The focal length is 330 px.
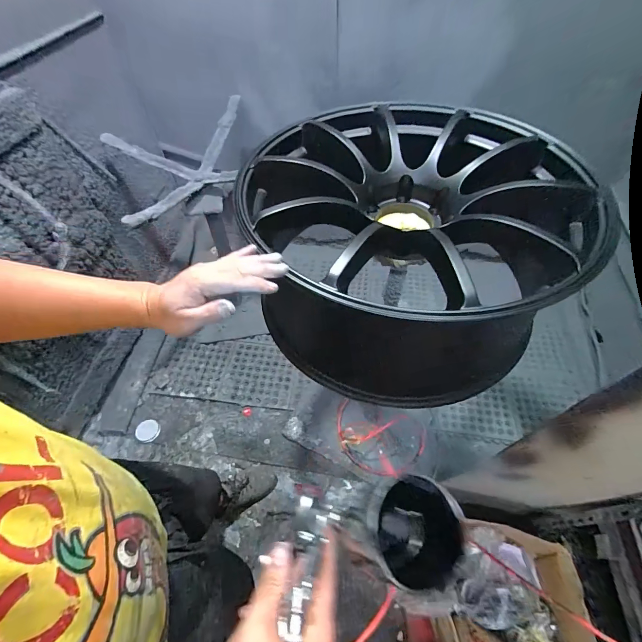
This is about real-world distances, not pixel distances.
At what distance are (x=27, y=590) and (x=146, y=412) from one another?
136.6 centimetres

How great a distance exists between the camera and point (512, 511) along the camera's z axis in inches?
44.37

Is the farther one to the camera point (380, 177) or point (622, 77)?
point (622, 77)

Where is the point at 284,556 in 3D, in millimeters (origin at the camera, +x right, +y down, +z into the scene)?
(-32, 210, 296)

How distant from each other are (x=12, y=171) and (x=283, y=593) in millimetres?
1256

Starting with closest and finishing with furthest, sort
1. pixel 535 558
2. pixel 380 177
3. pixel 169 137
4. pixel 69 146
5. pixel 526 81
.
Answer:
1. pixel 380 177
2. pixel 535 558
3. pixel 69 146
4. pixel 526 81
5. pixel 169 137

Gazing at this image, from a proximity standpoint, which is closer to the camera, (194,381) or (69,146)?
(69,146)

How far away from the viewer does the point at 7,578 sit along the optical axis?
19.5 centimetres

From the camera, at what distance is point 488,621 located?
825 mm

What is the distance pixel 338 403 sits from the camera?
1398mm

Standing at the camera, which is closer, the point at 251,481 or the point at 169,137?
the point at 251,481

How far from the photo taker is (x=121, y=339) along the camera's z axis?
152.7cm

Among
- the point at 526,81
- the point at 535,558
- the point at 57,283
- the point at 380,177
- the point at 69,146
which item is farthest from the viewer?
the point at 526,81

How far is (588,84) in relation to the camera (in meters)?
1.27

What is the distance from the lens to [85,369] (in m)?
1.36

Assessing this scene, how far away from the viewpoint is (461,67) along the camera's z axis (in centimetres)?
132.0

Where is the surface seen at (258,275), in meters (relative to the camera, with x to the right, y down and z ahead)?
(-0.071, -0.051, 0.376)

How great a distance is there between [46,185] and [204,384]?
915mm

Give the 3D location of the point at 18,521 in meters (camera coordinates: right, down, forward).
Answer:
(-0.202, 0.134, 0.222)

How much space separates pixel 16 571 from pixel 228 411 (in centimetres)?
127.2

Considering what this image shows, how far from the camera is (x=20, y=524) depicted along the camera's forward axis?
223 mm

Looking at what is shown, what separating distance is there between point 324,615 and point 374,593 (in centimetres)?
101.2

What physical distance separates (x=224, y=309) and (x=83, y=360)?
1313mm
